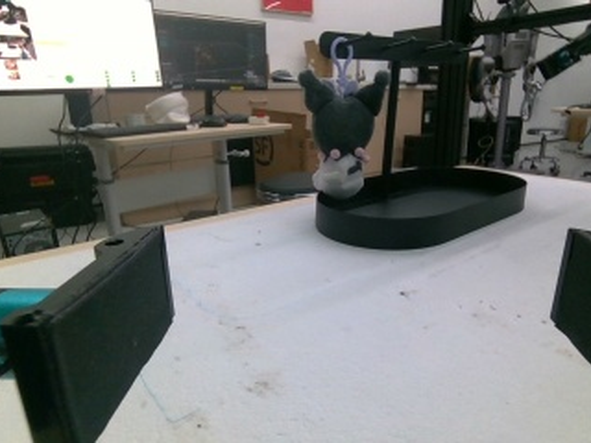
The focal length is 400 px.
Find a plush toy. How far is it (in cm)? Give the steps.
Pixel: (344, 107)
Endpoints: (340, 198), (343, 89)
Size in pixels = sqrt((343 - 340)^2 + (198 - 89)^2) = 109 px
Real size ≈ 11.2 cm
Distance = focal length * real size / size in pixels = 400 * 11.2 / 109 = 41.1 cm
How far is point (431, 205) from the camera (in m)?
0.51
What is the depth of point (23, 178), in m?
2.27
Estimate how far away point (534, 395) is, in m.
0.19
